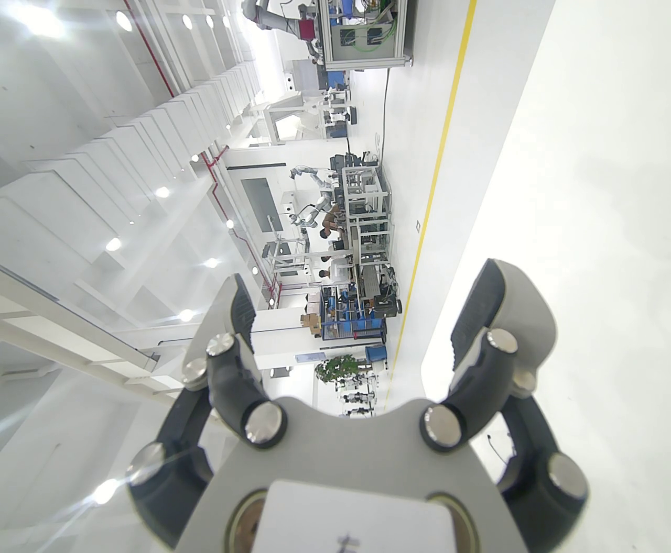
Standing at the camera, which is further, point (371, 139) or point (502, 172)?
point (371, 139)

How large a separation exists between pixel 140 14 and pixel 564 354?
7.323m

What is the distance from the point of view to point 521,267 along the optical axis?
0.983 ft

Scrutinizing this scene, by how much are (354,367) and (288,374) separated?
265.5 centimetres

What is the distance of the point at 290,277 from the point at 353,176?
4239 millimetres

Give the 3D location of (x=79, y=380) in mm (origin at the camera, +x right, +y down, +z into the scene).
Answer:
(-4584, 2020, 3851)

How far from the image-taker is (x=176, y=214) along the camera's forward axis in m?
4.744

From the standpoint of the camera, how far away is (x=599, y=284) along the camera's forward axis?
0.686ft

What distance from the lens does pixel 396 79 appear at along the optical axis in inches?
118.15

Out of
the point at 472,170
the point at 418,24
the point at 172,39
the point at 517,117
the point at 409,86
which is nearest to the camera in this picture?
the point at 517,117

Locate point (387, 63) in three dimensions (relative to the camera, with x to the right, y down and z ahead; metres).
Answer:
(0.325, -2.030, 2.416)

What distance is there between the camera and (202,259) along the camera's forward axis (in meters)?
5.900

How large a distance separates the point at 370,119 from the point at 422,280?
11.455 ft

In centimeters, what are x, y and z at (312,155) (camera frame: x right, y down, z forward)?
(-118.5, -280.0, 631.5)

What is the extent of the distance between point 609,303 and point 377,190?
390.4 cm

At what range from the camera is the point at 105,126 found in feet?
12.931

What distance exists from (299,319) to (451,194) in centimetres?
528.2

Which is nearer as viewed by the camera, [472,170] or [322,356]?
[472,170]

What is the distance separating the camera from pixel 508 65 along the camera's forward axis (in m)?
1.217

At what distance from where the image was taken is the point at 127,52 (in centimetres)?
419.6

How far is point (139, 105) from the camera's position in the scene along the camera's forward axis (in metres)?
4.452

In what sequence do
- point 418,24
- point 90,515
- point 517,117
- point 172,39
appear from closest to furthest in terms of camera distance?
point 517,117 < point 418,24 < point 90,515 < point 172,39
